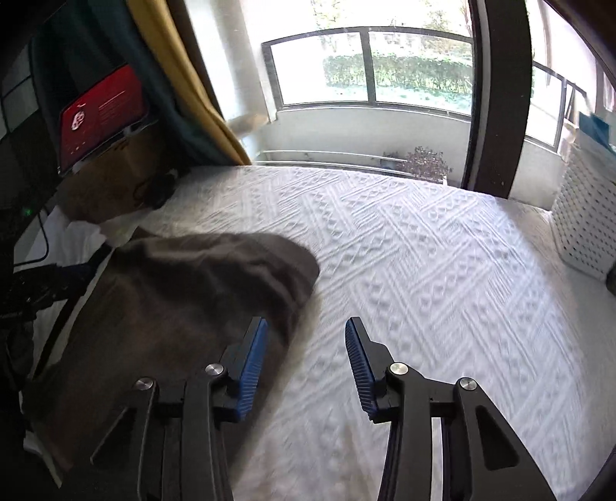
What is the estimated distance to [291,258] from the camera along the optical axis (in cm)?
17.0

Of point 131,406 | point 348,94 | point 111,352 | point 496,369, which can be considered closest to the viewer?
point 131,406

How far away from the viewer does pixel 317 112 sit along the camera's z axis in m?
1.48

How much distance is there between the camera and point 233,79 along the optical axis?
4.259 ft

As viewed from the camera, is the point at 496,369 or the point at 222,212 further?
the point at 222,212

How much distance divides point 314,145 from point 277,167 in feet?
5.08

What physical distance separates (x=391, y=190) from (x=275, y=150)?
1.83 m

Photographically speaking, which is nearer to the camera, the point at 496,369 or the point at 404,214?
the point at 496,369

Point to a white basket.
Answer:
(585, 222)

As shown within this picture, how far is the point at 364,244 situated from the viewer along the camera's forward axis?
213 mm

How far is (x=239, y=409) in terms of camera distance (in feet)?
0.21

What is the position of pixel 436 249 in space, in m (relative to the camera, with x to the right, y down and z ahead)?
(0.120, -0.014, 0.194)

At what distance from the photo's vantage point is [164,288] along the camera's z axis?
0.611 feet

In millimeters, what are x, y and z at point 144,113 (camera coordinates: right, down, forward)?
(-270, -254, 269)

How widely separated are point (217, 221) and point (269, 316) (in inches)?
6.84

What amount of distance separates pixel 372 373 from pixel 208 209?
0.29 m

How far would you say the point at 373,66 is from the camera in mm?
1148

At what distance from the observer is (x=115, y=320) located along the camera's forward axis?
0.18m
